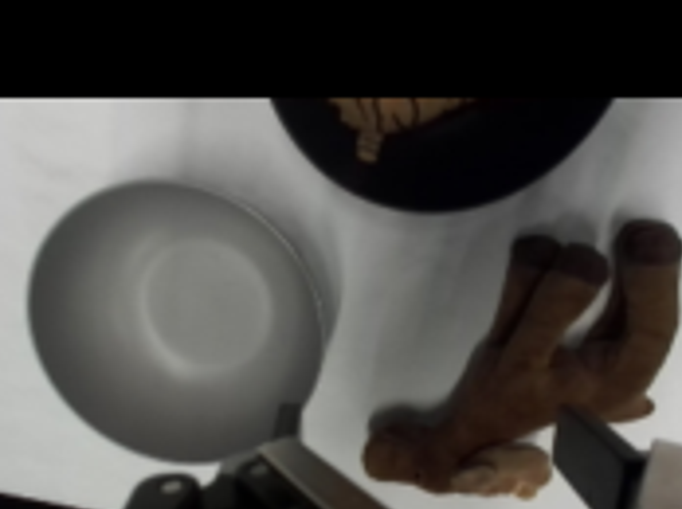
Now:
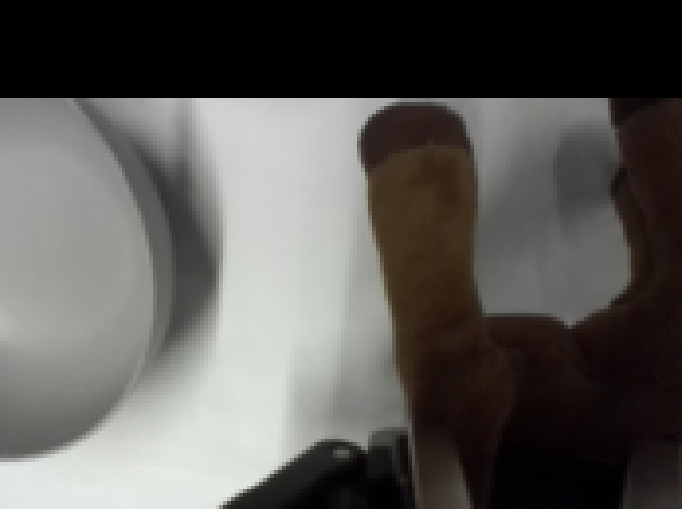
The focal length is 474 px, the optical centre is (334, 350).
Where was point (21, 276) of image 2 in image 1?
[184, 329]
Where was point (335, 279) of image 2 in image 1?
[410, 351]
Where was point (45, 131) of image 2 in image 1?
[223, 238]
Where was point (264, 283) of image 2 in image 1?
[361, 349]
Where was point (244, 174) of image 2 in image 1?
[360, 279]
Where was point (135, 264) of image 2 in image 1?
[272, 329]
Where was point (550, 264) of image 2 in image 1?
hidden
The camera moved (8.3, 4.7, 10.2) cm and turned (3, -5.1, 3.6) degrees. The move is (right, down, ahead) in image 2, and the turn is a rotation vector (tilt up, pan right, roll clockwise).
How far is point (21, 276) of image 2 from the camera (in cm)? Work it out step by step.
Same point in image 1: (184, 329)
Lens distortion: small
Without the rotation = (184, 329) rotated by (-3, 5.1, -3.6) degrees = (229, 362)
Shift in x = 229 - 21 = 208 px
Pixels from centre = 229 - 334 = -105 px
Depth = (focal length * move right - pixels from centre * move ahead) / shift = (474 * 8.3 - (-105) * 10.2) / 208 = (3934.2 - (-1071)) / 208 = 5005.2 / 208 = 24.1 cm
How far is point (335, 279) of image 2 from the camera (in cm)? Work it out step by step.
Same point in image 1: (410, 351)
Lens distortion: small
Without the rotation = (410, 351) rotated by (-3, 5.1, -3.6) degrees = (455, 370)
Shift in x = 455 - 335 = 120 px
Pixels from centre = 455 - 334 = 121 px
Depth = (focal length * move right - pixels from centre * move ahead) / shift = (474 * 8.3 - 121 * 10.2) / 120 = (3934.2 - 1234.2) / 120 = 2700 / 120 = 22.5 cm
